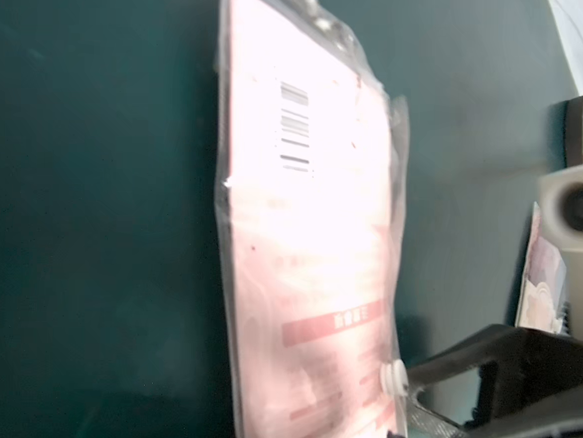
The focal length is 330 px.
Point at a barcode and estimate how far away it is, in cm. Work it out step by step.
Pixel: (295, 99)
Endpoints: (294, 86), (295, 170)
Apparent size = √((295 - 294)² + (170 - 86)²) = 84 px
Actual size ≈ 2.3 cm
Depth = focal length × actual size / apparent size = 330 × 2.3 / 84 = 9.0 cm
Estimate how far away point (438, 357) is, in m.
0.152
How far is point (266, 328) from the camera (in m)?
0.087
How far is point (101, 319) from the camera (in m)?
0.071
